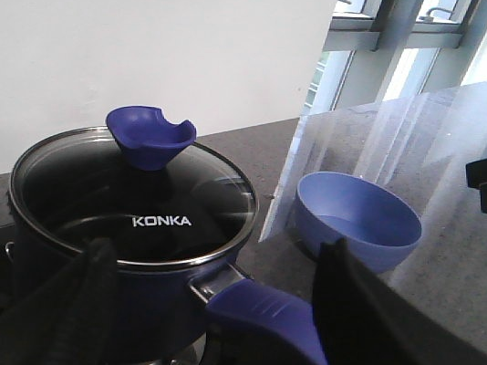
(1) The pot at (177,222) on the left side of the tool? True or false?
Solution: true
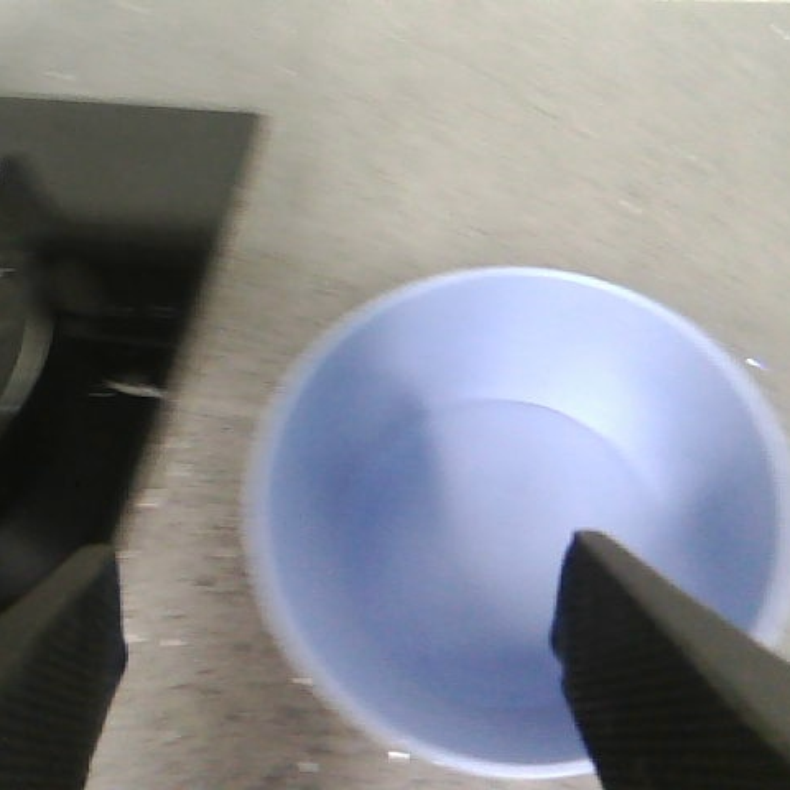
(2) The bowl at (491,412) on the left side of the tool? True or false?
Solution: false
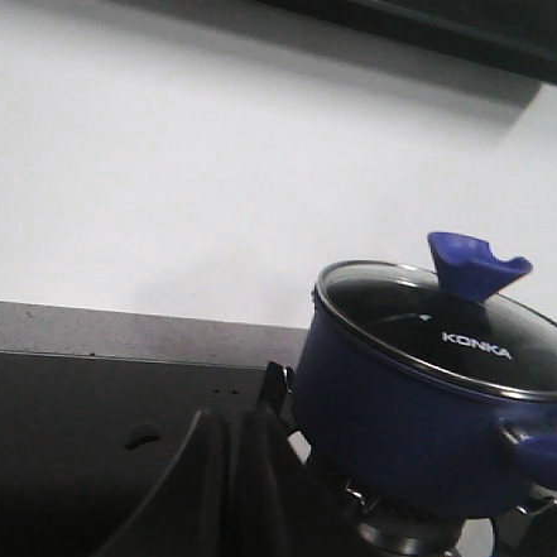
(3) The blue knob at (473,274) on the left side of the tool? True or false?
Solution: false
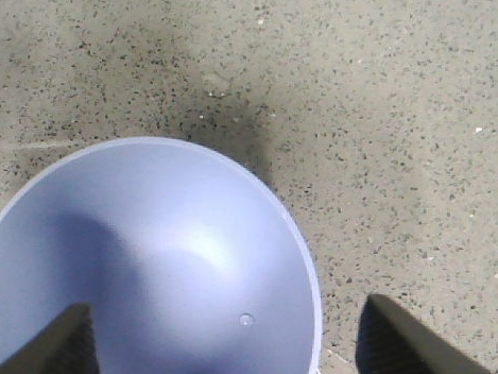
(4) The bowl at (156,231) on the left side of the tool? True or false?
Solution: true
